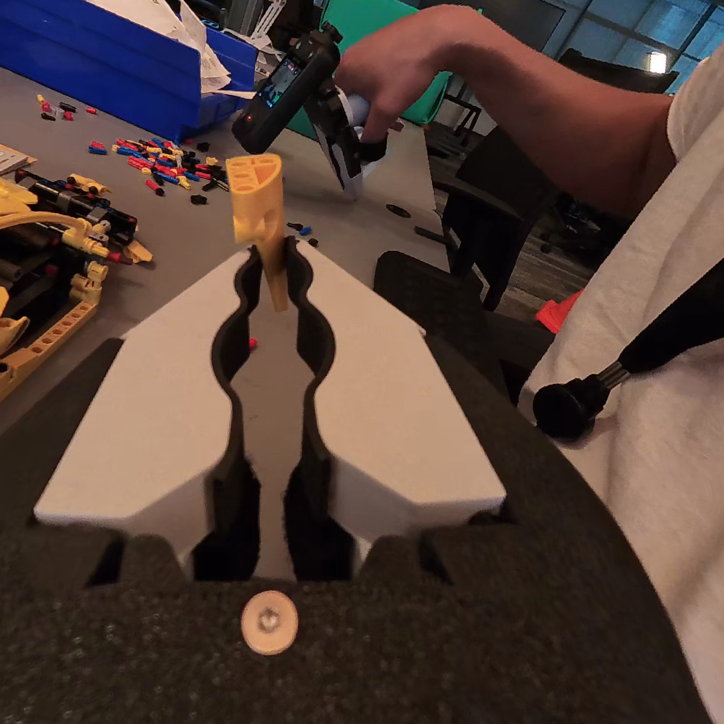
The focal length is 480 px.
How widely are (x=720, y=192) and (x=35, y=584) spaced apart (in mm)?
313

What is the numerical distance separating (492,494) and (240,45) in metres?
0.693

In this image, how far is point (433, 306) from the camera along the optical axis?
390 millimetres

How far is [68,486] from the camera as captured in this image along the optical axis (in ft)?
0.211

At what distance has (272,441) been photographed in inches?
9.47

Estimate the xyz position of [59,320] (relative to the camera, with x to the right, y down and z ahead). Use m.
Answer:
(-0.158, -0.021, 0.225)

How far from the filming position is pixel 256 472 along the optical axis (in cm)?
22.3

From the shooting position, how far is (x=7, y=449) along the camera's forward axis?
6.7cm

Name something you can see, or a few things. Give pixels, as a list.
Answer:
- small red pin (253, 343)

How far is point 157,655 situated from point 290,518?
16.9cm

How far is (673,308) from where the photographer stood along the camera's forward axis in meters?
0.245

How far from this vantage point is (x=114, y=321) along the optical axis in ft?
0.807

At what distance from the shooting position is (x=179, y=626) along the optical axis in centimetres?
5.1

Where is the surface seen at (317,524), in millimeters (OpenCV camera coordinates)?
(-22, 67, 218)
